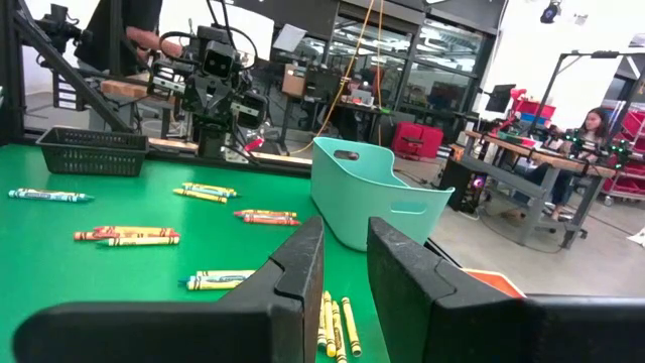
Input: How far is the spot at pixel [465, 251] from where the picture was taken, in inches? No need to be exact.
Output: 106 in
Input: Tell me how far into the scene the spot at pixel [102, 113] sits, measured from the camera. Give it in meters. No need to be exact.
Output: 0.64 m
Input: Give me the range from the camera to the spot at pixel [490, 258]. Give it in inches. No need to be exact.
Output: 105 in
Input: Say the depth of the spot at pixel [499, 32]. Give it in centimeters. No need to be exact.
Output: 557 cm
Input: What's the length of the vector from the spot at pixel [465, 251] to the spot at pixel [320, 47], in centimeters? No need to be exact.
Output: 361 cm
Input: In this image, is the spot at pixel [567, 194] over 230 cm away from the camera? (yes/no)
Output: yes
